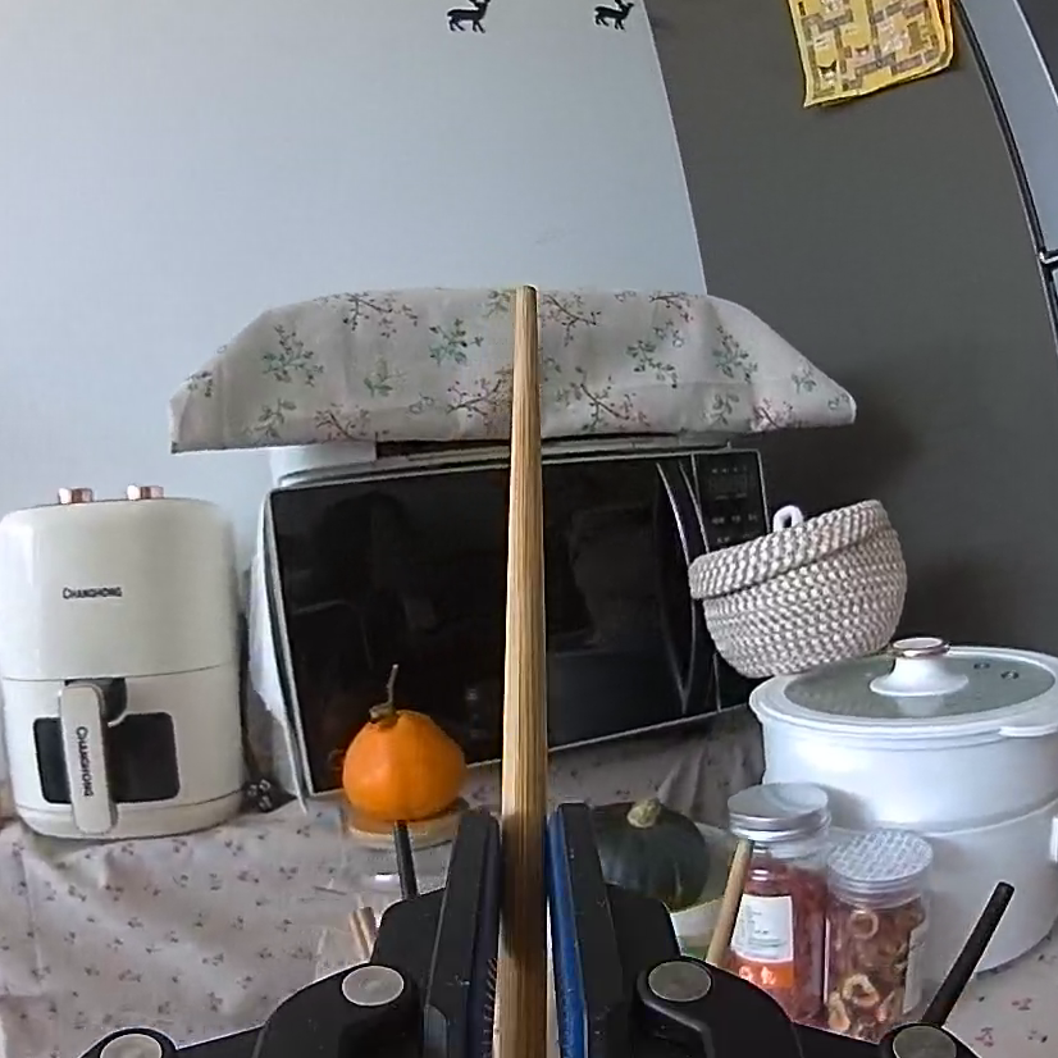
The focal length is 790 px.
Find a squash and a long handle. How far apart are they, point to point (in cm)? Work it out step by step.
Squash: at (405, 771), depth ≈ 48.4 cm
Long handle: at (525, 760), depth ≈ 12.9 cm
Gap across the image ≈ 10.2 cm
Depth gap = 48.4 - 12.9 = 35.5 cm
Total distance = sqrt(gap across the image^2 + depth gap^2) = sqrt(10.2^2 + 35.5^2) = 36.9 cm
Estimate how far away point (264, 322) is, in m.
0.534
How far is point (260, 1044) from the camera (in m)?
0.065
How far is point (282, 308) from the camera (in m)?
0.545
